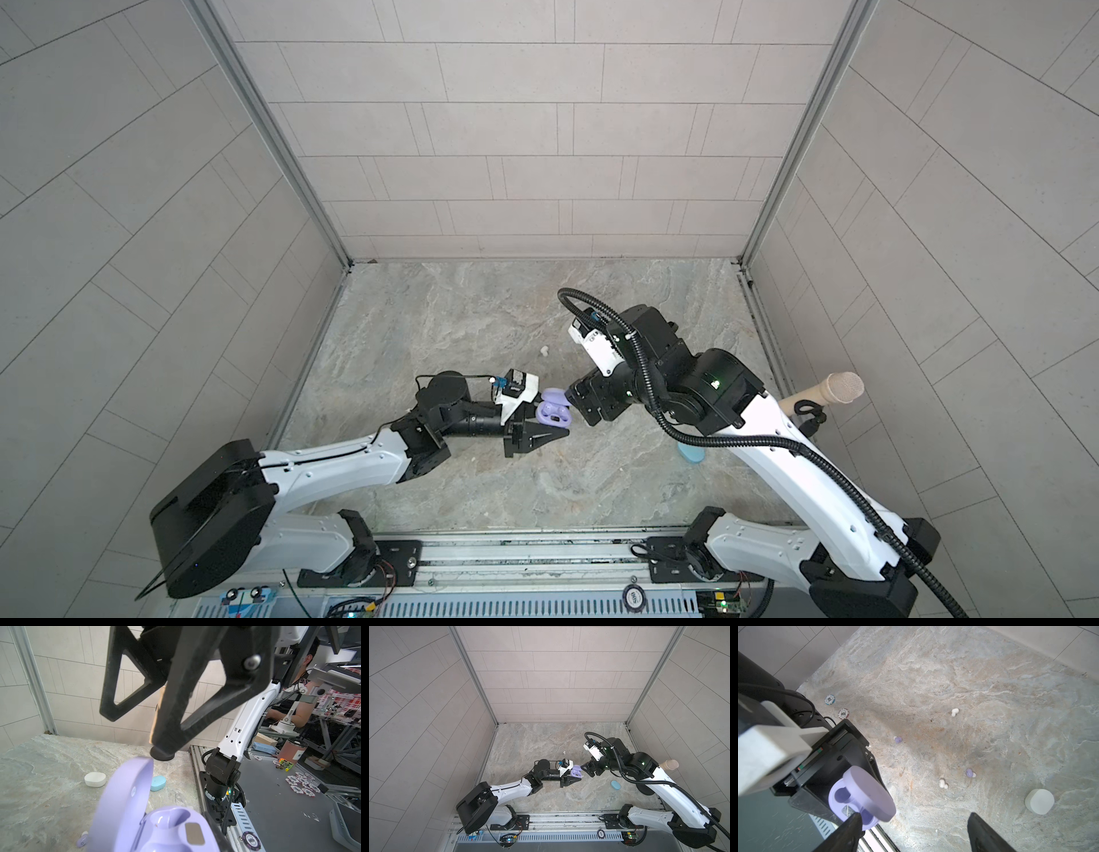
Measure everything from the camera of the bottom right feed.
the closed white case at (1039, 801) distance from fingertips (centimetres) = 37.4
